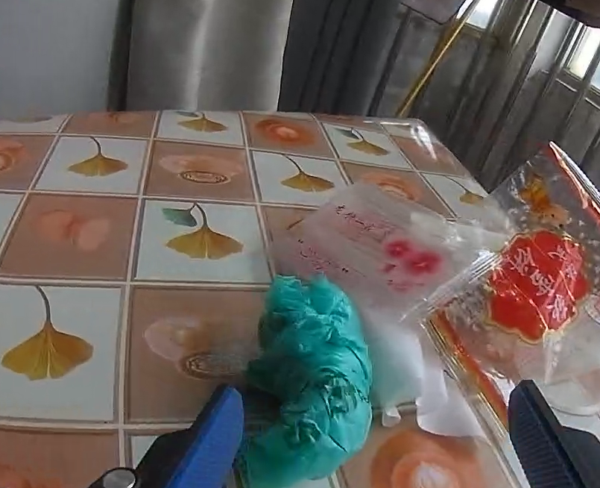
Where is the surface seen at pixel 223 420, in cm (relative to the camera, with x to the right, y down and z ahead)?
(-1.9, 4.0, 9.9)

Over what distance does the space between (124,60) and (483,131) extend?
1.240 meters

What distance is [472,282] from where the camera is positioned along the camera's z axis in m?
0.239

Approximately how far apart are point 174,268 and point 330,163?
22.9 centimetres

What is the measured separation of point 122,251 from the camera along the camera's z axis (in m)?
0.290

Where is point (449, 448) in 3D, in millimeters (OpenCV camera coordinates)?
(77, 110, 219)

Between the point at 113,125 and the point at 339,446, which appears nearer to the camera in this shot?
the point at 339,446

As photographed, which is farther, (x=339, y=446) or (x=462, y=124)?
(x=462, y=124)

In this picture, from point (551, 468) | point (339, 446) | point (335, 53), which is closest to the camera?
point (551, 468)

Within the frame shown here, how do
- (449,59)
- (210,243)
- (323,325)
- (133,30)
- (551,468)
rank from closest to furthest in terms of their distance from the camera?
(551,468)
(323,325)
(210,243)
(133,30)
(449,59)

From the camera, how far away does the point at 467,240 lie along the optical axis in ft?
0.824

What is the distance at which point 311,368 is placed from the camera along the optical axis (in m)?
0.188

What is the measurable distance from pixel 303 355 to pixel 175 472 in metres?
0.121

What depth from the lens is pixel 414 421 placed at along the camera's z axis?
0.757ft

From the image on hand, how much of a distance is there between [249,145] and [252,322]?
0.776 feet

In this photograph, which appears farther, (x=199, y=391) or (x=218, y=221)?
(x=218, y=221)

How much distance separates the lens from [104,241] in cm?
29.4

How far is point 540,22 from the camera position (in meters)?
1.244

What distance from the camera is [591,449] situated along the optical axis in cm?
7.1

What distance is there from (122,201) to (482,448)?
0.301m

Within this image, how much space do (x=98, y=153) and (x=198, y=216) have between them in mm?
130

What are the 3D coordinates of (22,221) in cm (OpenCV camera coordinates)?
(-20.3, -2.0, 28.9)

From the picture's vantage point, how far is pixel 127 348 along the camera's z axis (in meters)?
0.230
